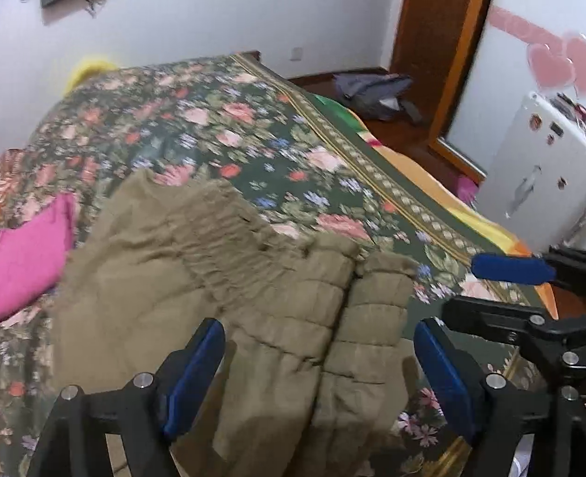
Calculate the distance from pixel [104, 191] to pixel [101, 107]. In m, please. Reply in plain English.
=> In the real scene, pixel [104, 191] and pixel [101, 107] are separated by 0.324 m, point to point.
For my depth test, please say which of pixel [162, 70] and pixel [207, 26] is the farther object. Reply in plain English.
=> Between pixel [162, 70] and pixel [207, 26], the greater distance from the camera belongs to pixel [207, 26].
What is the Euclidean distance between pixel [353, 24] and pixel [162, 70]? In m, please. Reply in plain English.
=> The Euclidean distance from pixel [353, 24] to pixel [162, 70] measures 1.737 m.
